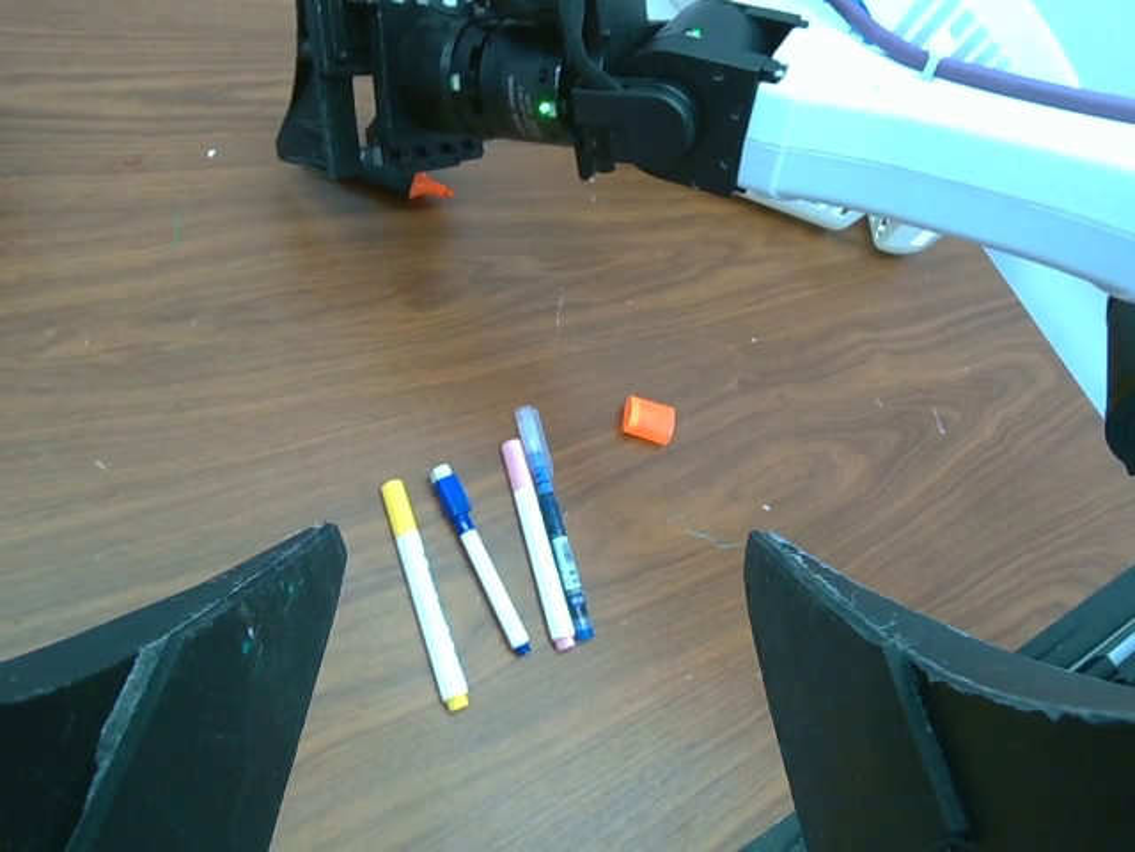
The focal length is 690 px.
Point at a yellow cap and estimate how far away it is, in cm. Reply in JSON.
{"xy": [396, 497], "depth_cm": 37.0}
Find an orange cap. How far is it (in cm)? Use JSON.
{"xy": [648, 421], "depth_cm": 44.7}
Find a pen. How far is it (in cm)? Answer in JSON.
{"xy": [447, 487], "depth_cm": 37.9}
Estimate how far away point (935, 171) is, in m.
0.27
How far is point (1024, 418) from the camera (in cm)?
62.4
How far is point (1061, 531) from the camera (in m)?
0.57
